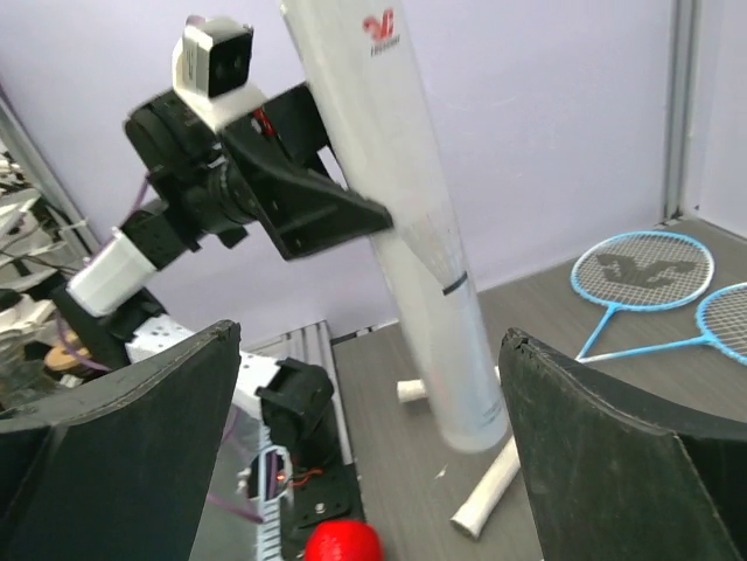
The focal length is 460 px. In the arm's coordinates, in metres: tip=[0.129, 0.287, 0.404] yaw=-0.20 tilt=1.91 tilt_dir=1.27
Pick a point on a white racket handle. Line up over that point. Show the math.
White racket handle: pixel (473, 513)
Going straight down, the gripper lands: below the image
Error right in the image ≈ 0.006 m
Error up in the image ≈ 0.166 m
Image right, in the arm's axes = (cos(yaw), sin(yaw)) = (cos(-0.20), sin(-0.20)) = (0.980, -0.199)
Image up, in the arm's axes = (-sin(yaw), cos(yaw)) = (0.199, 0.980)
Move = error right × image right + error up × image up = 0.006 × (0.980, -0.199) + 0.166 × (0.199, 0.980) = (0.039, 0.161) m
New position = tip + move = (0.129, 0.287) + (0.039, 0.161) = (0.168, 0.448) m
Distance to move = √(0.039² + 0.161²) = 0.166 m
Lined up before moving (within 0.02 m)? 0.166 ≥ 0.02, so no
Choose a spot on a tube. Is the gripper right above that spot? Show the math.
Tube: pixel (354, 47)
Going straight down, the gripper lands: below the image
Error right in the image ≈ 0.011 m
Error up in the image ≈ 0.148 m
Image right, in the arm's axes = (cos(yaw), sin(yaw)) = (cos(-0.20), sin(-0.20)) = (0.980, -0.199)
Image up, in the arm's axes = (-sin(yaw), cos(yaw)) = (0.199, 0.980)
Move = error right × image right + error up × image up = 0.011 × (0.980, -0.199) + 0.148 × (0.199, 0.980) = (0.040, 0.143) m
New position = tip + move = (0.129, 0.287) + (0.040, 0.143) = (0.169, 0.430) m
Distance to move = √(0.040² + 0.143²) = 0.148 m
Lined up (within 0.02 m)? 0.148 ≥ 0.02, so no
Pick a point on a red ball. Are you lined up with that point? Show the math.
Red ball: pixel (339, 540)
Going straight down, the gripper lands: below the image
Error right in the image ≈ -0.120 m
Error up in the image ≈ 0.130 m
Image right, in the arm's axes = (cos(yaw), sin(yaw)) = (cos(-0.20), sin(-0.20)) = (0.980, -0.199)
Image up, in the arm's axes = (-sin(yaw), cos(yaw)) = (0.199, 0.980)
Move = error right × image right + error up × image up = -0.120 × (0.980, -0.199) + 0.130 × (0.199, 0.980) = (-0.092, 0.151) m
New position = tip + move = (0.129, 0.287) + (-0.092, 0.151) = (0.037, 0.438) m
Distance to move = √((-0.092)² + 0.151²) = 0.177 m
Lined up (within 0.02 m)? 0.177 ≥ 0.02, so no
